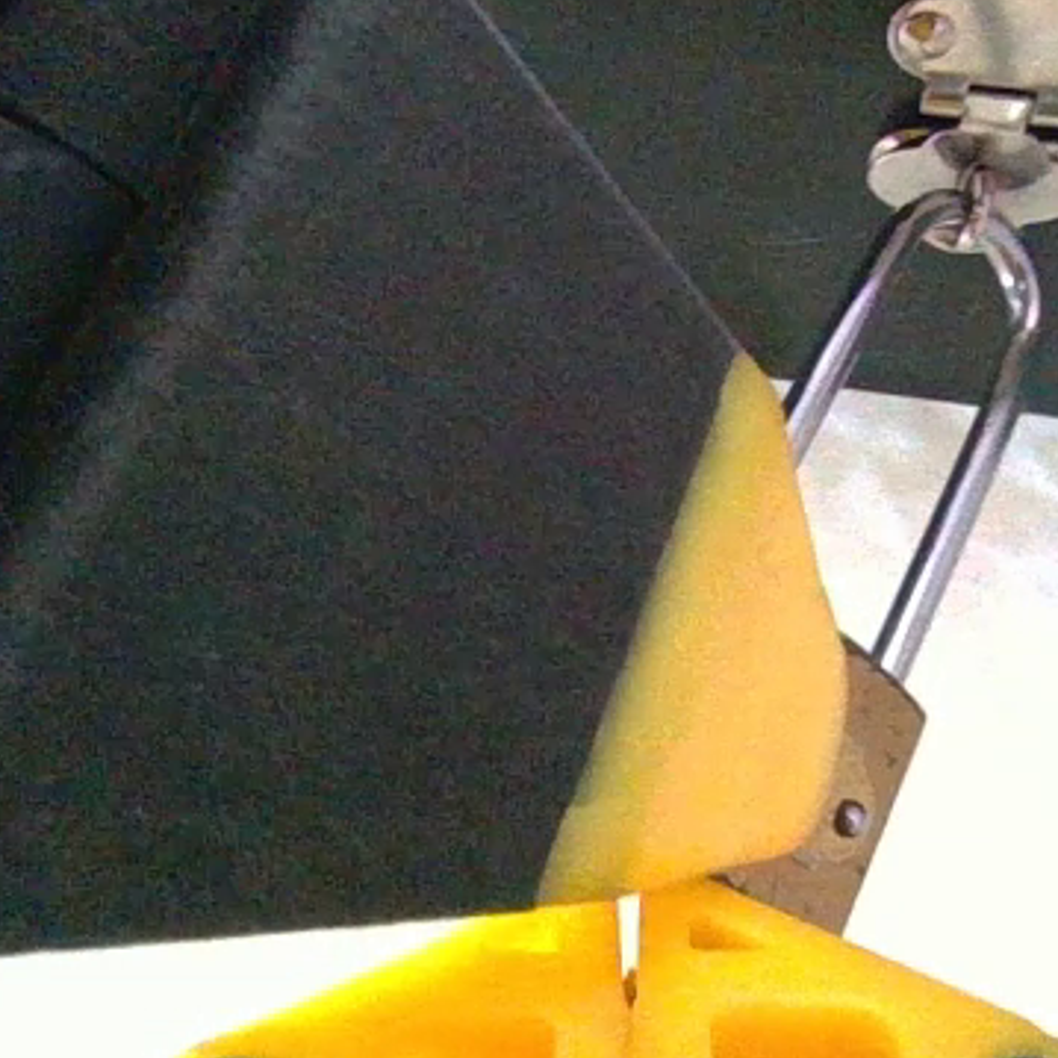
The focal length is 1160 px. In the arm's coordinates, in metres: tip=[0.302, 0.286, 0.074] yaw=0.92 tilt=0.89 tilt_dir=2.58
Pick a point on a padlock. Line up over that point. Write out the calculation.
Padlock: at (850, 800)
Going straight down, the gripper lands at: (624, 939)
Gap right in the picture ≈ 0.019 m
Gap up in the picture ≈ 0.012 m
Picture right, in the arm's axes = (cos(yaw), sin(yaw)) = (cos(0.92), sin(0.92)) = (0.606, 0.796)
Picture up, in the arm's axes = (-sin(yaw), cos(yaw)) = (-0.796, 0.606)
Move = gap right × picture right + gap up × picture up = 0.019 × (0.606, 0.796) + 0.012 × (-0.796, 0.606) = (0.002, 0.022) m
Target = tip + move = (0.302, 0.286) + (0.002, 0.022) = (0.304, 0.308) m
Length of the move = √(0.002² + 0.022²) = 0.022 m
Already lined up (within 0.02 m)? 0.022 ≥ 0.02, so no
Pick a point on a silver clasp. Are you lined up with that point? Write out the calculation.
Silver clasp: at (991, 104)
Going straight down, the gripper lands at: (624, 939)
Gap right in the picture ≈ 0.037 m
Gap up in the picture ≈ 0.075 m
Picture right, in the arm's axes = (cos(yaw), sin(yaw)) = (cos(0.92), sin(0.92)) = (0.606, 0.796)
Picture up, in the arm's axes = (-sin(yaw), cos(yaw)) = (-0.796, 0.606)
Move = gap right × picture right + gap up × picture up = 0.037 × (0.606, 0.796) + 0.075 × (-0.796, 0.606) = (-0.037, 0.075) m
Target = tip + move = (0.302, 0.286) + (-0.037, 0.075) = (0.265, 0.361) m
Length of the move = √((-0.037)² + 0.075²) = 0.084 m
Lined up (within 0.02 m)? 0.084 ≥ 0.02, so no
